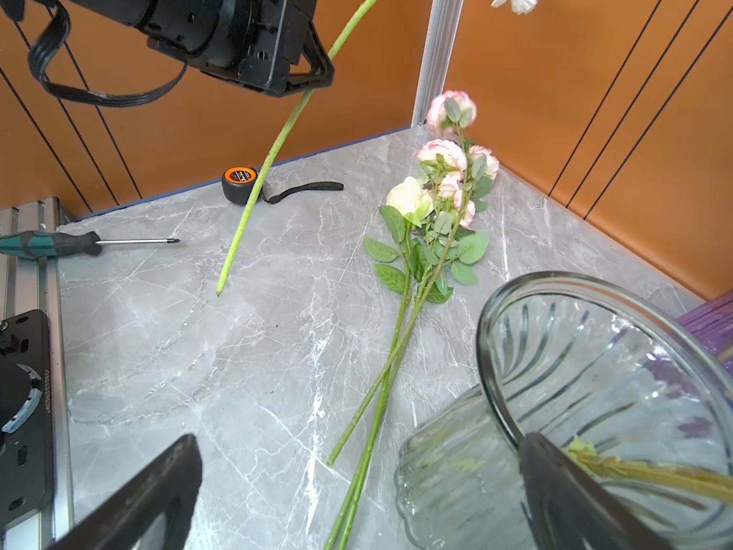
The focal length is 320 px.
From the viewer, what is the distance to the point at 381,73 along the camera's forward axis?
0.656 meters

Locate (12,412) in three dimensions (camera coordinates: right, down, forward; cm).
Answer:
(-29.9, 10.8, 26.9)

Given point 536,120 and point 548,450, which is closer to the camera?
point 548,450

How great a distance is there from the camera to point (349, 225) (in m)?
0.488

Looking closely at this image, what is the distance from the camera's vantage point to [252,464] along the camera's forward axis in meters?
0.284

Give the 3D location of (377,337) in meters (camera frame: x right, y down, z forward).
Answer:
(0.013, 0.066, 0.373)

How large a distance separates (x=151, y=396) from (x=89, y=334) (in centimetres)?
10.9

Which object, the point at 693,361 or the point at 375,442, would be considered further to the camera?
the point at 375,442

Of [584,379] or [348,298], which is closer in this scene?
[584,379]

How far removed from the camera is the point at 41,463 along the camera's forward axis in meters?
0.262

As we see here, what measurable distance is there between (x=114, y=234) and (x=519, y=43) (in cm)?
70.9

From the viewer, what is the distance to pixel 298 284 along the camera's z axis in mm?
410

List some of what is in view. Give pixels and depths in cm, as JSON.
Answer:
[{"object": "green-handled screwdriver", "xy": [55, 244], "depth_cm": 38.9}]

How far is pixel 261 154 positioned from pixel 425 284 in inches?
16.29

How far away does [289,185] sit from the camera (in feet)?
1.766

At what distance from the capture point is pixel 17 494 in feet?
0.815

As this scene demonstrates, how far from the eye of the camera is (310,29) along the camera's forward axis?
9.03 inches

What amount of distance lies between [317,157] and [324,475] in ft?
1.594
